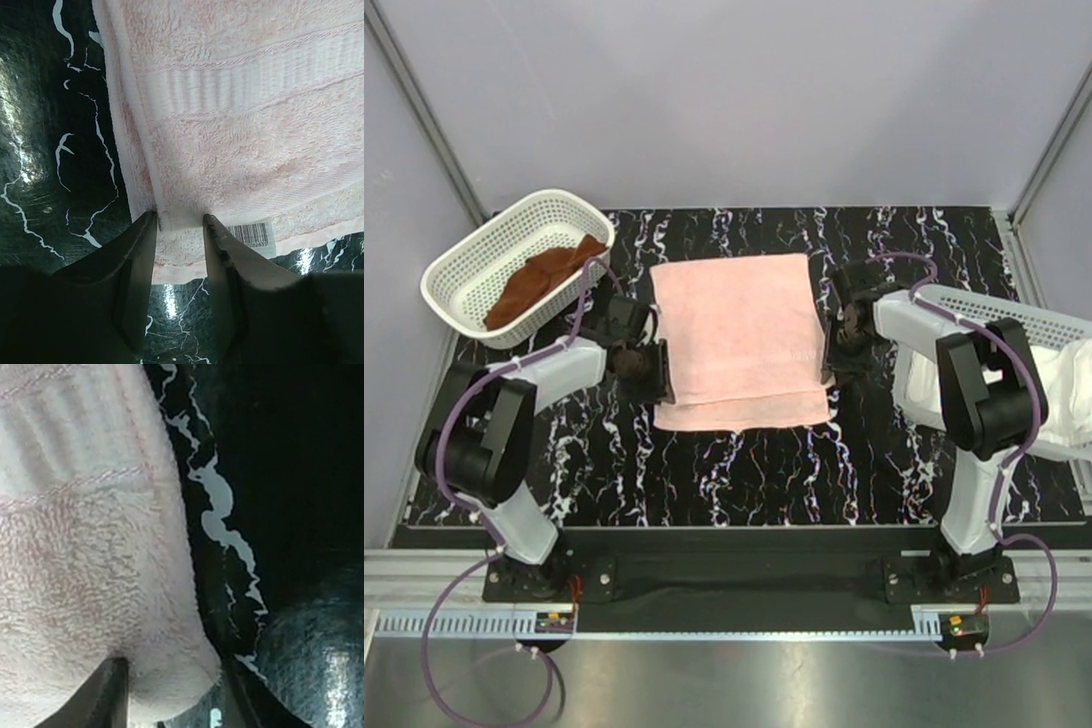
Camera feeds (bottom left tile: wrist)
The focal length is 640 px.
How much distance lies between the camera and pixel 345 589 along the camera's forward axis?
13.0 centimetres

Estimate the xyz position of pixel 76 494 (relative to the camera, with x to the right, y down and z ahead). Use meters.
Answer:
(-0.020, -0.009, 0.121)

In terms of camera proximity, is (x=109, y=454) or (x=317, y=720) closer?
(x=109, y=454)

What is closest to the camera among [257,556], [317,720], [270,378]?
[270,378]

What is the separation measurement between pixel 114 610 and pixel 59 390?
0.158ft

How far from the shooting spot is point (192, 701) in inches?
5.96

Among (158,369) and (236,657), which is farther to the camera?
(236,657)

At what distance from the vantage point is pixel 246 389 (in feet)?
0.365

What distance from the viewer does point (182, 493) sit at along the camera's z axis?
0.125 metres

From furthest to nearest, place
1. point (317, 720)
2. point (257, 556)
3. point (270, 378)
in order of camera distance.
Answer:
point (317, 720), point (257, 556), point (270, 378)

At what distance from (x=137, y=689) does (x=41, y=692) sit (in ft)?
0.080

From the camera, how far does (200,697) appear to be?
0.152 metres

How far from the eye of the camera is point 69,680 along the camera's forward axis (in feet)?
0.487

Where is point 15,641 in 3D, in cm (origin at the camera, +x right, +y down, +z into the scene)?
(-3.8, 2.2, 14.3)

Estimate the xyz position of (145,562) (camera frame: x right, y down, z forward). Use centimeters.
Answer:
(-0.7, 0.4, 12.8)

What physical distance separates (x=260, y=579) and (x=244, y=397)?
0.039 m

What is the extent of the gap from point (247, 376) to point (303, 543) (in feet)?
0.114

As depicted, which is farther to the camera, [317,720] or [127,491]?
[317,720]

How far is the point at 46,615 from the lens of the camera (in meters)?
0.138

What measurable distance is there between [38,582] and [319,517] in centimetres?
5.9

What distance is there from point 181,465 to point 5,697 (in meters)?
0.077

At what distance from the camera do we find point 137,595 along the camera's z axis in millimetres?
133

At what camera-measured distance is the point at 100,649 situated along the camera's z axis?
0.465 ft
